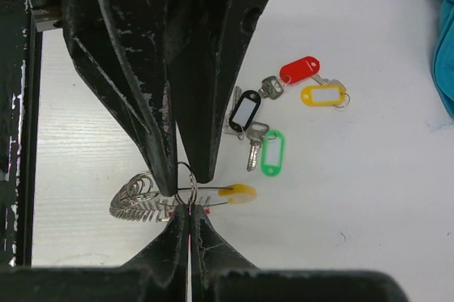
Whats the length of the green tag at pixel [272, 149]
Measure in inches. about 1.9 in
